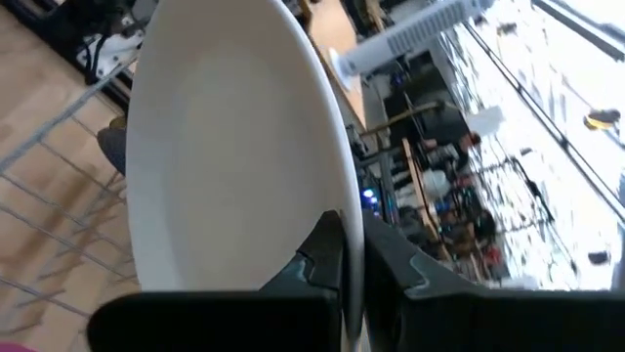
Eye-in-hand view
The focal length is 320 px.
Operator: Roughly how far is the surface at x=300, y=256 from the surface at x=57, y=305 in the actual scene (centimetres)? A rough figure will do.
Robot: 50 cm.
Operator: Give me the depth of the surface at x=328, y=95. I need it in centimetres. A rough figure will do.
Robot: 9 cm.
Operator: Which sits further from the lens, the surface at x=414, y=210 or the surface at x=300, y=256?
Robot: The surface at x=414, y=210.
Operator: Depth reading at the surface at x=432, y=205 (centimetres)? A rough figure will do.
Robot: 355 cm.
